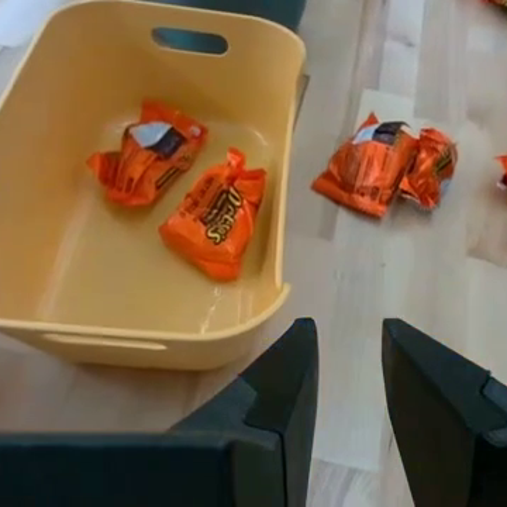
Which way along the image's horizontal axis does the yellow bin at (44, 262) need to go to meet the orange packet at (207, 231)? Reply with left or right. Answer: Right
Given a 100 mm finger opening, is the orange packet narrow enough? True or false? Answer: True
